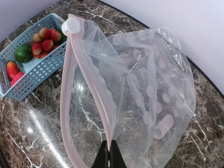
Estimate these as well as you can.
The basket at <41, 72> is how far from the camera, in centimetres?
31 cm
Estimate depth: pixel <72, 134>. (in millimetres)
282 mm
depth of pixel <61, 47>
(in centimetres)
30 cm
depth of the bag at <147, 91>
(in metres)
0.32 m
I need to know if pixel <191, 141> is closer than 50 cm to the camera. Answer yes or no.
yes
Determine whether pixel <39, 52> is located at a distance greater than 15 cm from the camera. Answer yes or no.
yes
